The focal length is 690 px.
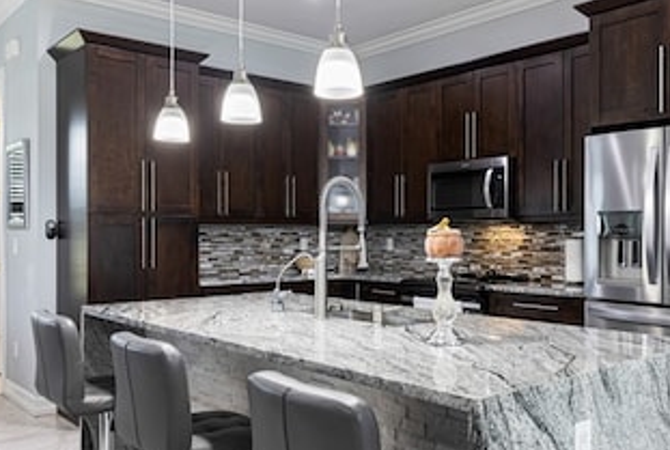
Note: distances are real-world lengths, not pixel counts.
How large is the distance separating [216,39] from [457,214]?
246 cm

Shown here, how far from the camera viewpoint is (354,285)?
5.75m

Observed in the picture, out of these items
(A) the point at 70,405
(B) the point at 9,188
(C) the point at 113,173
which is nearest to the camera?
(A) the point at 70,405

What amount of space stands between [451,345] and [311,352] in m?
0.42

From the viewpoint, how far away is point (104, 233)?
450cm

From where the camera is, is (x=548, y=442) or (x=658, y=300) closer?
(x=548, y=442)

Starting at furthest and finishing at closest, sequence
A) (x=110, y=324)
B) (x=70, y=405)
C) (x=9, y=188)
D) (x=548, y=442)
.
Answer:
(x=9, y=188), (x=110, y=324), (x=70, y=405), (x=548, y=442)

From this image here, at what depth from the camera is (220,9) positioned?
5.53 m

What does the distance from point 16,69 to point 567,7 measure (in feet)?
13.2

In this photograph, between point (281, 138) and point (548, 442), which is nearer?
point (548, 442)

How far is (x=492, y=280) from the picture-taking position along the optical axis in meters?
4.94

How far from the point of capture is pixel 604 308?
3544 millimetres

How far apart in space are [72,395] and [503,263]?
339 centimetres

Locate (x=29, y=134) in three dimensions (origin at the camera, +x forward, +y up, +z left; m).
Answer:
(5.04, 0.63, 2.13)

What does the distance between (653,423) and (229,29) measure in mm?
4829

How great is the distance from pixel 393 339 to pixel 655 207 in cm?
185

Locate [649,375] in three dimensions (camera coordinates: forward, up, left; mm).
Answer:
(1837, -417, -870)

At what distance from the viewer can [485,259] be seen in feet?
17.7

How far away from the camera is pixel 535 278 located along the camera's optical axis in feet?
16.5

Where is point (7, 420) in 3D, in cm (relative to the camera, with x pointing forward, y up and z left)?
(485, -134, 221)

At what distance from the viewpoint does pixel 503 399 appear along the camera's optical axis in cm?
144

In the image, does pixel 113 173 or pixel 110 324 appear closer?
pixel 110 324

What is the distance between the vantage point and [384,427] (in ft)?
7.11
